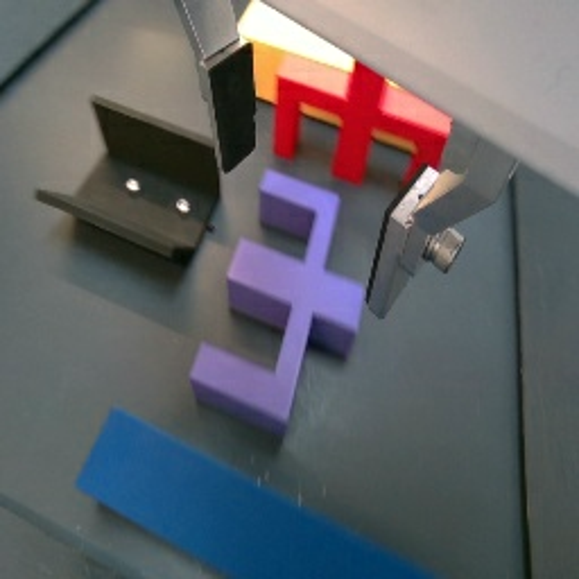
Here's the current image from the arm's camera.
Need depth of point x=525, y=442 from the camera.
24.9 cm.

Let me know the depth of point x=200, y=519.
18.9 cm.

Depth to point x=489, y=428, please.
26.0 cm.

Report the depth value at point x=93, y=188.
32.0 cm.

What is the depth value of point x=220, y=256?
30.7 cm.

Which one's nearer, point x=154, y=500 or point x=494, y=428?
Point x=154, y=500.

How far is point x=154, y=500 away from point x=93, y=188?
22.7 cm.

